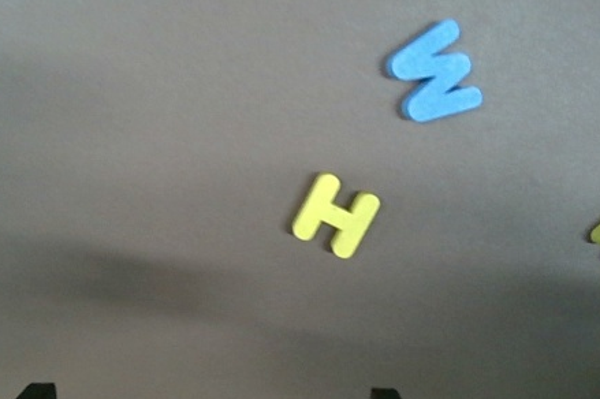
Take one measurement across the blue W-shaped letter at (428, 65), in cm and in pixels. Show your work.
Real size ~ 3.4 cm
Endpoints: (419, 37), (445, 115)
Size in pixels = sqrt((445 - 419)**2 + (115 - 37)**2) = 82 px
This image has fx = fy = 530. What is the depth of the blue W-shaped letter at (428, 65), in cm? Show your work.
Distance = focal length * real size / size in pixels = 530 * 3.4 / 82 = 22.0 cm
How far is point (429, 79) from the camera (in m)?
0.223
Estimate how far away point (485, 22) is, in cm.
22.3
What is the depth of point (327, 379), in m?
0.264
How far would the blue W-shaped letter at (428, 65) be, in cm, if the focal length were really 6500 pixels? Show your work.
Distance = focal length * real size / size in pixels = 6500 * 3.4 / 82 = 269.5 cm
